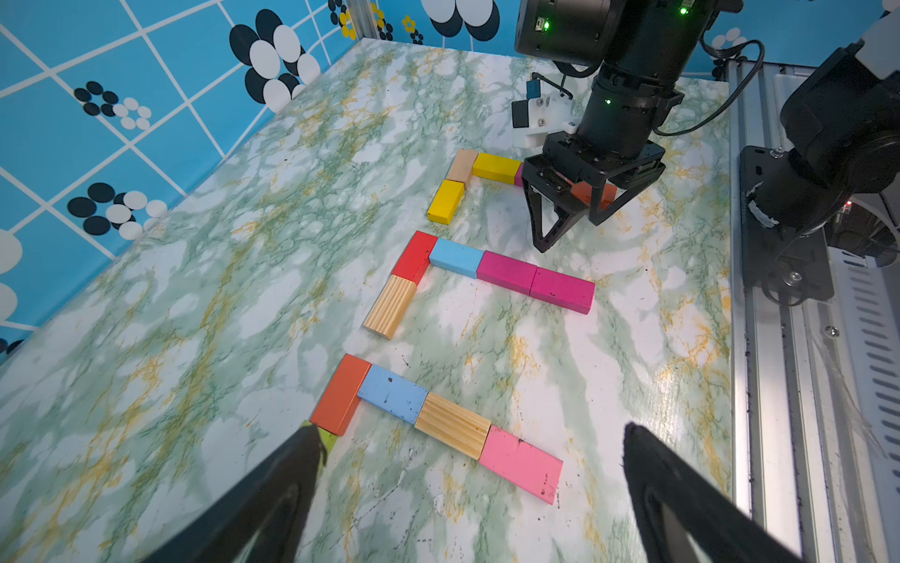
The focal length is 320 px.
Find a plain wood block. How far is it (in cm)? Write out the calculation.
Location: (448, 423)
Endpoints: (421, 410), (484, 440)
Apparent size = sqrt((484 - 421)^2 + (440 - 410)^2) = 70 px
True size ≈ 5.8 cm
Depth = focal length * true size / apparent size = 320 * 5.8 / 70 = 26.5 cm
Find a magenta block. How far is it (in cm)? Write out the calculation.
Location: (564, 290)
Endpoints: (533, 280), (593, 299)
Apparent size = sqrt((593 - 533)^2 + (299 - 280)^2) = 63 px
True size ≈ 6.0 cm
Depth = focal length * true size / apparent size = 320 * 6.0 / 63 = 30.5 cm
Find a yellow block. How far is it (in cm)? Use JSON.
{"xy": [448, 198], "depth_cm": 40.1}
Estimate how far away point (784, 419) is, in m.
0.258
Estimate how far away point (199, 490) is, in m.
0.269
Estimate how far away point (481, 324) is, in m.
0.324
